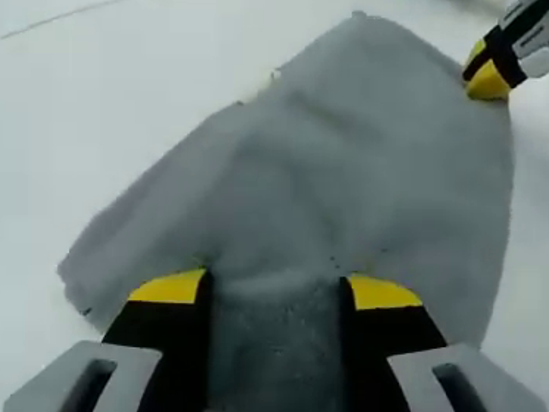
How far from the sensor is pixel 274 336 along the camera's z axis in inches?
4.44

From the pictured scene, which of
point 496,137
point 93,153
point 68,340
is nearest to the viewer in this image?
point 68,340

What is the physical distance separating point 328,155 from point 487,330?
5.19 inches

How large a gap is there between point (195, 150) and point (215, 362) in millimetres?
100

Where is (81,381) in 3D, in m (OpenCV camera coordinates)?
(-0.044, 0.044, 0.054)

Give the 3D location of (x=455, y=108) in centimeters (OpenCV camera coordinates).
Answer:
(14.1, -6.9, 20.4)

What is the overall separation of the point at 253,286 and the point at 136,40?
0.791 feet

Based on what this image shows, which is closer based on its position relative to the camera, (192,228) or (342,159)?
(192,228)

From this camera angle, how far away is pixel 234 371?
0.342 ft

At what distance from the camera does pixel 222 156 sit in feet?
0.490

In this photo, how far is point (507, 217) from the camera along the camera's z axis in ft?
0.535

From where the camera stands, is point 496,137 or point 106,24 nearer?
point 496,137

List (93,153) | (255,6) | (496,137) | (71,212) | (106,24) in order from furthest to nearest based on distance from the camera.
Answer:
(255,6), (106,24), (496,137), (93,153), (71,212)

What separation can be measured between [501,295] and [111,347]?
0.595 feet

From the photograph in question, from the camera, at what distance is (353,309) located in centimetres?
9.3

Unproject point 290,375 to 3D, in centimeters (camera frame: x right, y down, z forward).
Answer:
(0.6, 6.4, 10.4)

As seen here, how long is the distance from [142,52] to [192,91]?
0.254 feet

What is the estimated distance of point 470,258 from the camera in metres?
0.136

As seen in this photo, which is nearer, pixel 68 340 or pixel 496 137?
pixel 68 340

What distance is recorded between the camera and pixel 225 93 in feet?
0.665

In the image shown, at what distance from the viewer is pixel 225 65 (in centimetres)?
22.1

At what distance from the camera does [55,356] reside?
10.3 centimetres

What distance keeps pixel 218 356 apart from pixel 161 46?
241 mm
